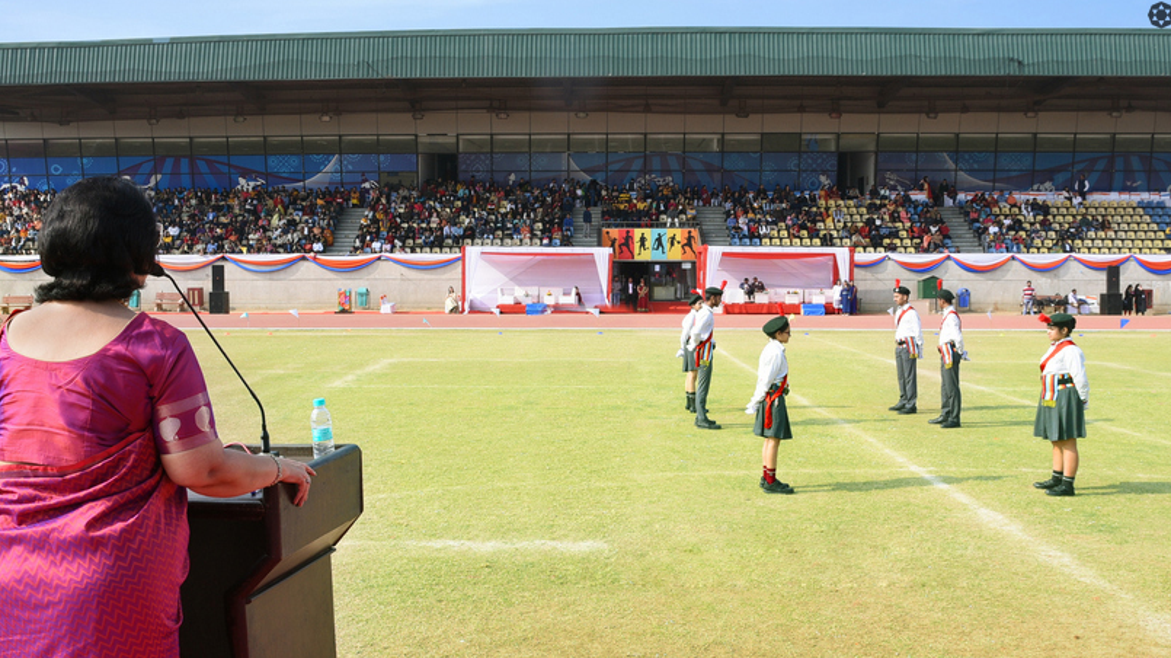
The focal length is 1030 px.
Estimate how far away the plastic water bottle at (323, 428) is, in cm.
328.9
